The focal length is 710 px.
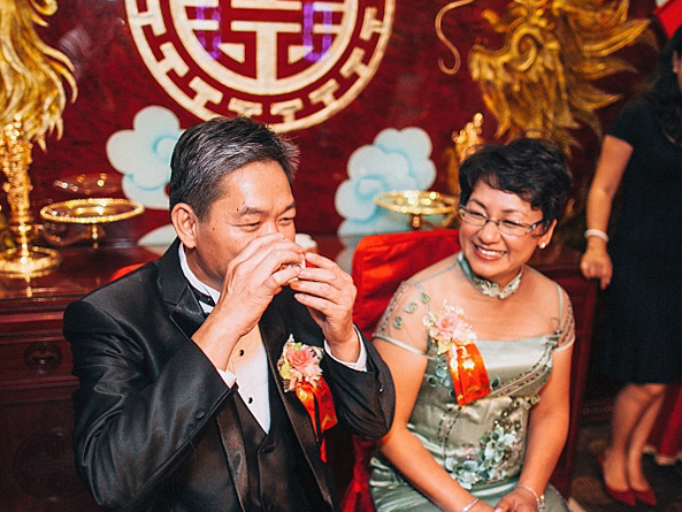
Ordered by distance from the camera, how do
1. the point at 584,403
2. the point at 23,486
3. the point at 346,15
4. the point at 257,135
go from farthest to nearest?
the point at 584,403 > the point at 346,15 > the point at 23,486 > the point at 257,135

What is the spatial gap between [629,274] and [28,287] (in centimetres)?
215

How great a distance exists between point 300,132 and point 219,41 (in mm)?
445

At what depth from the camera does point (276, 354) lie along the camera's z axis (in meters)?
1.58

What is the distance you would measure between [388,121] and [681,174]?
3.73 ft

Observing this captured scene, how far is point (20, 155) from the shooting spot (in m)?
2.30

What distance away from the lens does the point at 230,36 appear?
8.61 feet

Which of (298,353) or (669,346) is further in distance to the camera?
(669,346)

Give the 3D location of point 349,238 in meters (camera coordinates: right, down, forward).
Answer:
(0.03, -0.07, 2.94)

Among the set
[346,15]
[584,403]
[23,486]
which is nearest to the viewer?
[23,486]

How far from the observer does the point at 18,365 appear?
6.92 feet

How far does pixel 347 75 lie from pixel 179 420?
1870 millimetres

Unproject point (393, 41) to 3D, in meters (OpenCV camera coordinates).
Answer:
(0.21, -0.83, 2.80)

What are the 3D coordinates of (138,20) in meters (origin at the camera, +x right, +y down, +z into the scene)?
(-0.70, -0.82, 2.52)

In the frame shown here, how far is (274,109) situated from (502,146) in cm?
112

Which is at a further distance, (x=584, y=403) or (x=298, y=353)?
(x=584, y=403)

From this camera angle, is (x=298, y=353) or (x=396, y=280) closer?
(x=298, y=353)

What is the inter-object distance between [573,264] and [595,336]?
1054 millimetres

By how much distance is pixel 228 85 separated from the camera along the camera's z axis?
2.66m

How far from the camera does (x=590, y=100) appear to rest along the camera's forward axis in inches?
124

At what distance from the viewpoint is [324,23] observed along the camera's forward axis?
2.70 metres

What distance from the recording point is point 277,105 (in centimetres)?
272

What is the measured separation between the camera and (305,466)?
1540 mm
